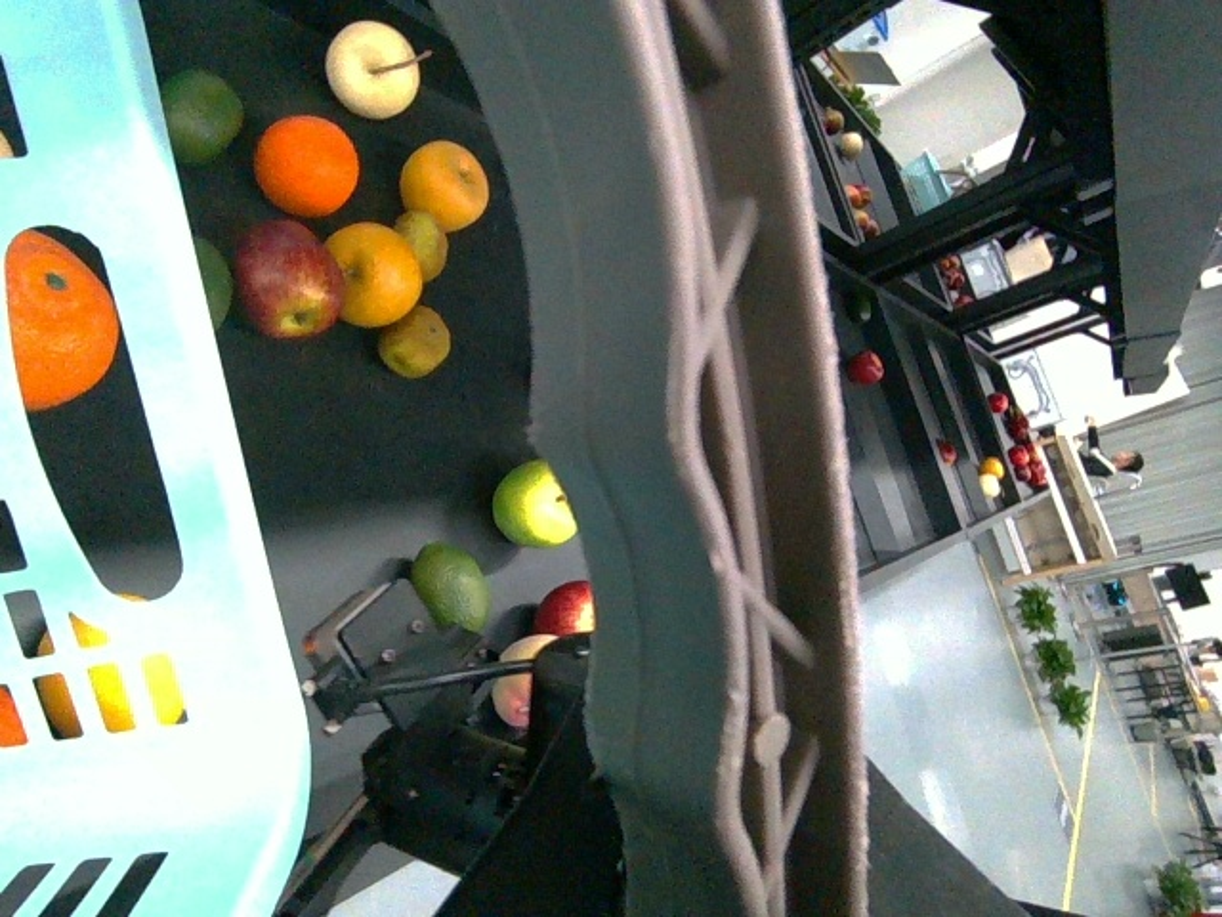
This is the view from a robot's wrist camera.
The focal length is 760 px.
When the teal basket at (159, 816) and the orange fruit at (308, 167) are compared by camera distance, the farther is the orange fruit.
The estimated width of the orange fruit at (308, 167) is 7.6 centimeters.
